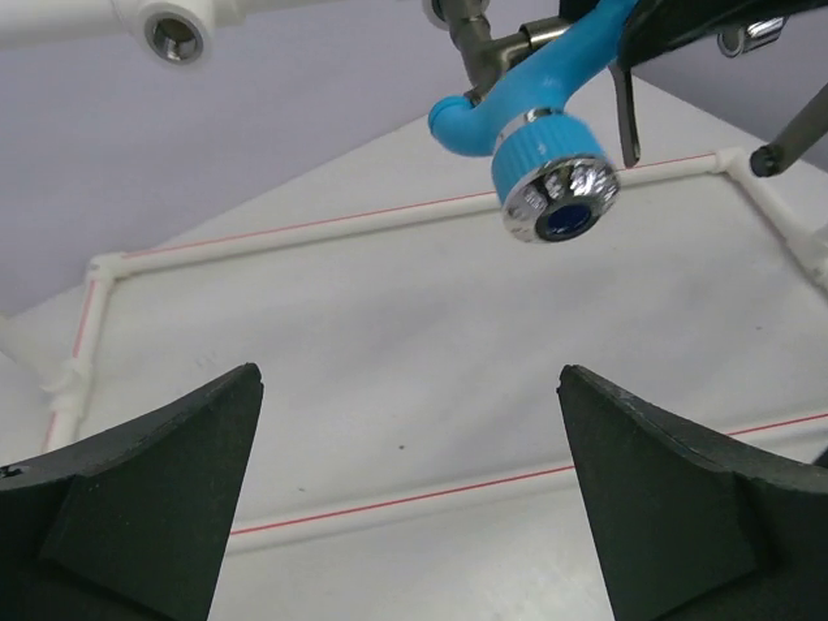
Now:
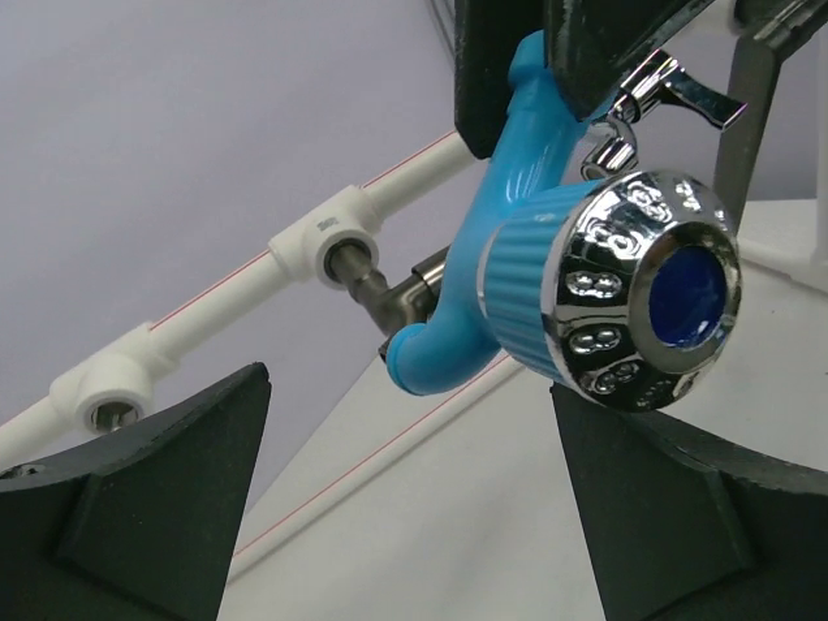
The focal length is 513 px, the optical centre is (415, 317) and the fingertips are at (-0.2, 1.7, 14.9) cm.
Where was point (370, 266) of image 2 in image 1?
[479, 9]
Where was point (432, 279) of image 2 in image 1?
[539, 44]
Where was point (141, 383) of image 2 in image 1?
[208, 16]
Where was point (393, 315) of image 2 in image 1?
[489, 67]
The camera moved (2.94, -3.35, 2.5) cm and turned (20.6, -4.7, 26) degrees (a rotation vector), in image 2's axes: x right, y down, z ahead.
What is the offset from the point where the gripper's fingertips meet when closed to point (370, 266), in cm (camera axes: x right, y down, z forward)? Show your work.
Match in image 1: (479, 9)
Lens distortion: small
Corrected for the turn = (479, 9) rotated by (-20.6, 4.7, -26) degrees = (424, 211)
Disparity in y = 211 - 266 = -55 px
Pixels from centre = 211 - 317 = -106 px
Depth = (focal length * move down - pixels from centre * move ahead) / disparity = (513 * (-3.35) - (-106) * 2.5) / (-55) = (-1718.55 - (-265)) / (-55) = -1453.55 / (-55) = 26.4 cm
Right of the camera = (x - centre x) * depth / focal length = (370 - 415) * 26.4 / 513 = -2.3 cm
Down from the camera = (y - centre y) * depth / focal length = (266 - 317) * 26.4 / 513 = -2.6 cm
From the fingertips = (right, down, depth) - fingertips = (-2.3, -2.6, 26.4) - (-0.2, 1.7, 14.9) = (-2.1, -4.3, 11.5) cm
Between the fingers? no
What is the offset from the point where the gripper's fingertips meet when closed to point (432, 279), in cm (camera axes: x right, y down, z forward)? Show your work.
Match in image 1: (539, 44)
Lens distortion: small
Corrected for the turn = (539, 44) rotated by (-20.6, 4.7, -26) degrees = (485, 212)
Disparity in y = 212 - 279 = -67 px
Pixels from centre = 212 - 317 = -105 px
Depth = (focal length * move down - pixels from centre * move ahead) / disparity = (513 * (-3.35) - (-105) * 2.5) / (-67) = (-1718.55 - (-262.5)) / (-67) = -1456.05 / (-67) = 21.7 cm
Right of the camera = (x - centre x) * depth / focal length = (432 - 415) * 21.7 / 513 = 0.7 cm
Down from the camera = (y - centre y) * depth / focal length = (279 - 317) * 21.7 / 513 = -1.6 cm
From the fingertips = (right, down, depth) - fingertips = (0.7, -1.6, 21.7) - (-0.2, 1.7, 14.9) = (0.9, -3.3, 6.8) cm
Between the fingers? no
